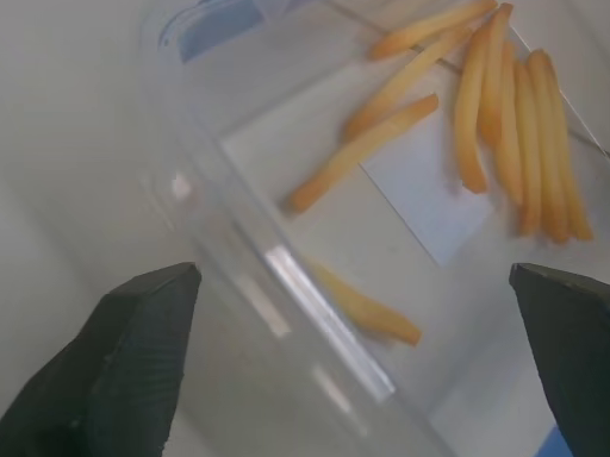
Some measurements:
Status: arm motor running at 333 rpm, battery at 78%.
What's the depth of the box @ (402, 189) in this frame in cm? Answer: 16.3
From the camera's viewpoint, is point (32, 405) closer in than point (433, 402)? Answer: Yes.
How much is the distance from point (448, 319) to the box @ (402, 189) in cm? Answer: 4.8
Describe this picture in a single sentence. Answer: Two dark gripper fingers hover over a clear plastic container with several yellow fry-like sticks and a white square in view.
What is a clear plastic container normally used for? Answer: It is used to hold or store things while keeping them visible.
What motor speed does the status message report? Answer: 333 rpm
I want to know how far point (317, 96) is from point (181, 299). Report lengths in cm. Answer: 9.4
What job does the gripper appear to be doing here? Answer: Picking up or sorting fries
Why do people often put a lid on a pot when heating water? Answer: A lid traps heat so the water boils sooner.
